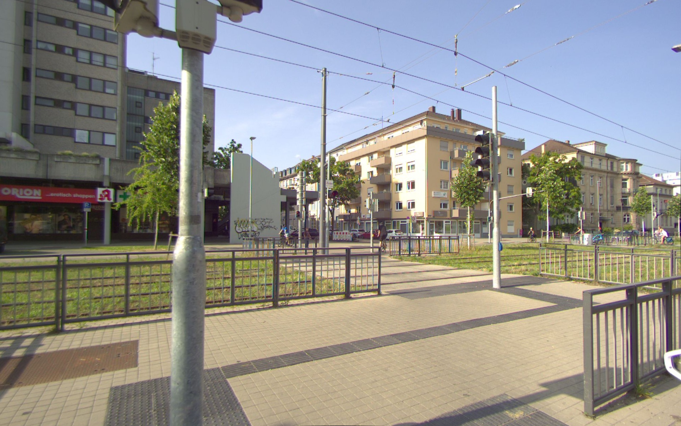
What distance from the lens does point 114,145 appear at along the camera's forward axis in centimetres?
3860

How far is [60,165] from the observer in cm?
2599

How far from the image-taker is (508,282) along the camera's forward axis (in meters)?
8.55

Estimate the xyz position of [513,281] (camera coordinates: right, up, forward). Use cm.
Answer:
(421, -156, 863)

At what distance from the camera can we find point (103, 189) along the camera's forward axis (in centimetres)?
2701

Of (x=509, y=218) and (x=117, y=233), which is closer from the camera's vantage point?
(x=117, y=233)

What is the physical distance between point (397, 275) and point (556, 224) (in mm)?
60886

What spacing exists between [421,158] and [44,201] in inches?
1674

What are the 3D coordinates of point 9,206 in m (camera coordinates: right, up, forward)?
(-28.56, 0.76, 29.89)

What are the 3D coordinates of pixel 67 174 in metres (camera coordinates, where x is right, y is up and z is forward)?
(-20.69, 2.94, 26.20)

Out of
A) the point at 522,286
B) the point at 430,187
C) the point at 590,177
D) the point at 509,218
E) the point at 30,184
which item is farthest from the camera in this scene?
the point at 590,177

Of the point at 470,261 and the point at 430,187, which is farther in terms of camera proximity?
the point at 430,187

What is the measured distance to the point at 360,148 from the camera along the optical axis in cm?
6243

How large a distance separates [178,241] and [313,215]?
78.4 metres

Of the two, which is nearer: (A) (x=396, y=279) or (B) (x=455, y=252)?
(A) (x=396, y=279)

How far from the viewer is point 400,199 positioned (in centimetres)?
5354

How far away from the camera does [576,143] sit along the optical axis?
75837 millimetres

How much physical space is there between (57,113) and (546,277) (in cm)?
4570

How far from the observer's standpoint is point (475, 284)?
8146 mm

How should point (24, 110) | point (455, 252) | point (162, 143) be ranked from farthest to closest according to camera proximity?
point (24, 110), point (455, 252), point (162, 143)

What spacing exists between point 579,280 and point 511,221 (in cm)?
5239

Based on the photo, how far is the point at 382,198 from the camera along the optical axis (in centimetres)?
5844

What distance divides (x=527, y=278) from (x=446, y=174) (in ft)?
145
